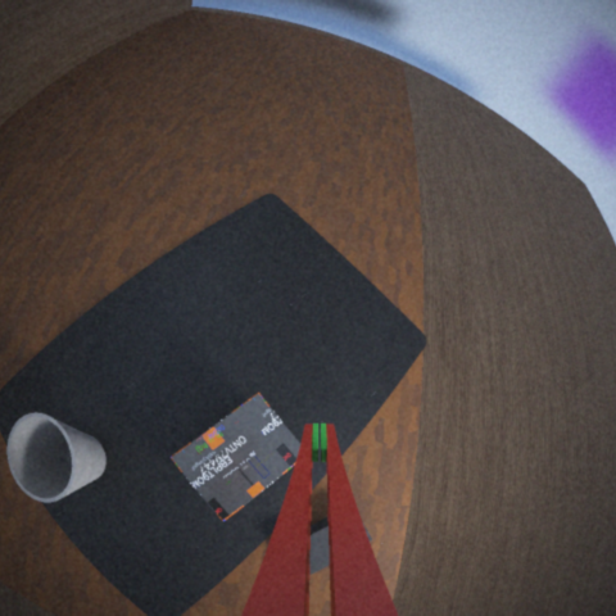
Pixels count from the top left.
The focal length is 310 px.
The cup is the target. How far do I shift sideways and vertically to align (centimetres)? left by 25.3 and down by 10.6
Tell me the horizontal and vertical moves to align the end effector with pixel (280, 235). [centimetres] left by 5.3 and up by 8.9
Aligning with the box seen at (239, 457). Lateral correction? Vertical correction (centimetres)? left by 6.2 and down by 8.4
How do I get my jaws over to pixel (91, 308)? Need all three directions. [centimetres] left by 26.3, up by 1.4 and forward by 18.5
